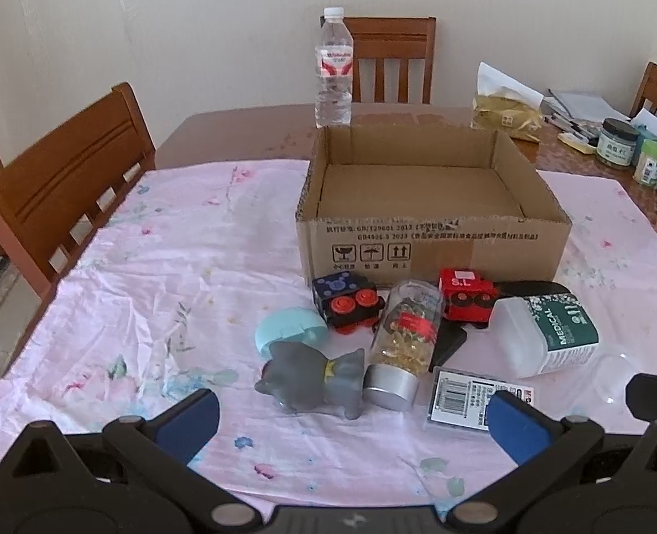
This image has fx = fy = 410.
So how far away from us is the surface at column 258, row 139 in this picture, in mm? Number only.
687
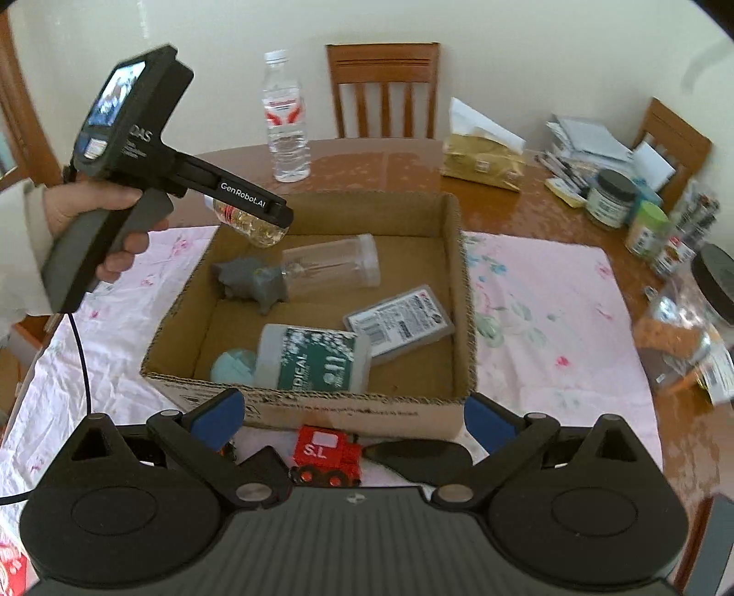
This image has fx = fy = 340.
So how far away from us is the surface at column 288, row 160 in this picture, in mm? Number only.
496
